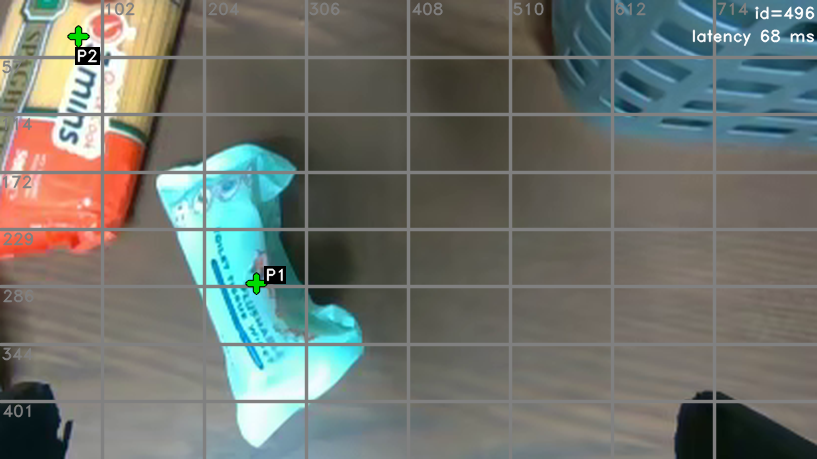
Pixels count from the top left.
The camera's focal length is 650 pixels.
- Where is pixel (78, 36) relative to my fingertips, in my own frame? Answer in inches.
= left by 5.5 / up by 0.2 / forward by 9.5
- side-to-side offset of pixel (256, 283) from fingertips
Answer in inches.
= left by 1.7
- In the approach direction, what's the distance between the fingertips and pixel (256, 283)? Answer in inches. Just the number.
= 5.5
